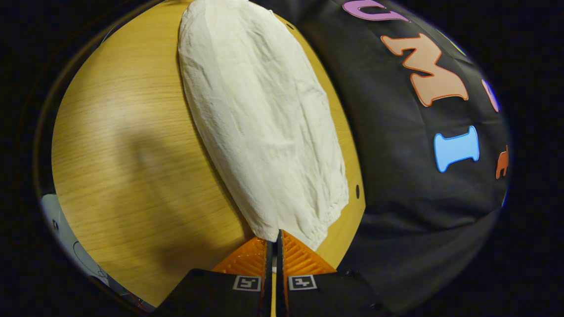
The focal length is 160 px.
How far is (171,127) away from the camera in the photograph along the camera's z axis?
0.094 meters

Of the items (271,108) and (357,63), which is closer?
(271,108)

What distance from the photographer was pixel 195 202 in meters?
0.099

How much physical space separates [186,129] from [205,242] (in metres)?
0.100

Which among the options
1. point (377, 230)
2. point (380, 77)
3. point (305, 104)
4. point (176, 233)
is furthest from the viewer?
point (377, 230)

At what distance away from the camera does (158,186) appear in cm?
8.0

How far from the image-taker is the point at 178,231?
0.269 feet

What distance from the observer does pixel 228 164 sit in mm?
114

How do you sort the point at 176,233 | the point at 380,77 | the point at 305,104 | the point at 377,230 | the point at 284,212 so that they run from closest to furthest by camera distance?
the point at 176,233 → the point at 284,212 → the point at 305,104 → the point at 380,77 → the point at 377,230

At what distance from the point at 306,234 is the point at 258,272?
0.436ft

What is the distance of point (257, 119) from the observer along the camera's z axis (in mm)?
153

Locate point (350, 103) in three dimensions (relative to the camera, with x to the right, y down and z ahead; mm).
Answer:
(292, -268, 595)

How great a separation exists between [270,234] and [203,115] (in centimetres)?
12.0

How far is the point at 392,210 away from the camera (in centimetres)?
60.9

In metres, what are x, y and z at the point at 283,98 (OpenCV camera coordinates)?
(0.003, -0.093, 0.202)

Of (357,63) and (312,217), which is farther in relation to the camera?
(357,63)

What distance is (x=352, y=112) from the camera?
1.981 ft

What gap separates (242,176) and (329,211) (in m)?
0.212

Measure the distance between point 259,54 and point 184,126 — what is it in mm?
168

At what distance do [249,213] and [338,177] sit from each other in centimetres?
26.9

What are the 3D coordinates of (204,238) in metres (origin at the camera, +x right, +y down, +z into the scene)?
(-0.058, 0.069, 0.095)

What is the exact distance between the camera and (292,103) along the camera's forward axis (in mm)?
216

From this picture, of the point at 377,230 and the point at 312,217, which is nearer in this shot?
the point at 312,217
